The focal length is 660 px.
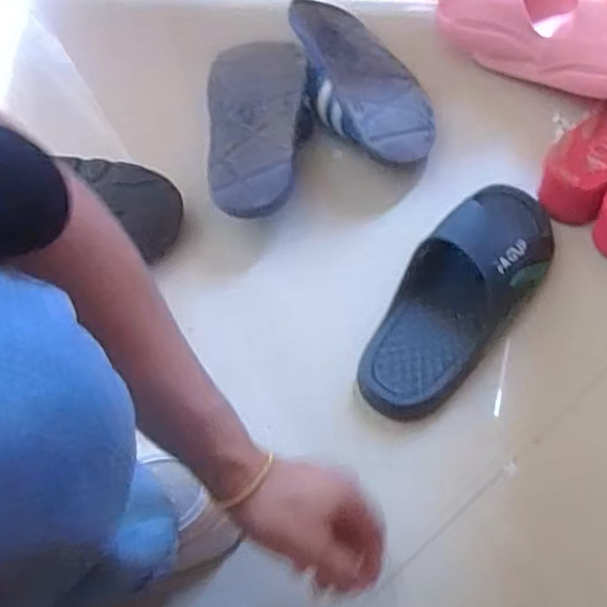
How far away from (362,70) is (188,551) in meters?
0.515

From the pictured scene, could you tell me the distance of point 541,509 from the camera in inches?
21.00

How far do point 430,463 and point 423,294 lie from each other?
0.150 meters

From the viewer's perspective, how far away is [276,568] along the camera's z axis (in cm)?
53.0

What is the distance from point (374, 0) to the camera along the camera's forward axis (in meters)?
0.870

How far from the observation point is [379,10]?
0.877 m

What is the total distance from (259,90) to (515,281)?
356mm

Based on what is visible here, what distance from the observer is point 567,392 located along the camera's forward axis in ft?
1.865

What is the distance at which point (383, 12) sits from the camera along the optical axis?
0.877m

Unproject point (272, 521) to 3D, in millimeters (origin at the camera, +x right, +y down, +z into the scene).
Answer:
(-16, 124, 375)

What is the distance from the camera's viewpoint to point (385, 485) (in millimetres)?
559

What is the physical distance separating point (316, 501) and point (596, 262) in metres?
0.385

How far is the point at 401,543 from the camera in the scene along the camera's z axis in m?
0.523

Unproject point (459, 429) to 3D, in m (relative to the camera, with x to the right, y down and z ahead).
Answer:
(0.139, 0.112, 0.564)

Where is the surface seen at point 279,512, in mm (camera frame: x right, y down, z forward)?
(-12, 120, 379)

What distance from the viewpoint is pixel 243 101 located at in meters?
0.731

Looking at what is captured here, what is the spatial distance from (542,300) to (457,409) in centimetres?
13.6

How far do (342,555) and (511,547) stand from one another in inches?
8.36
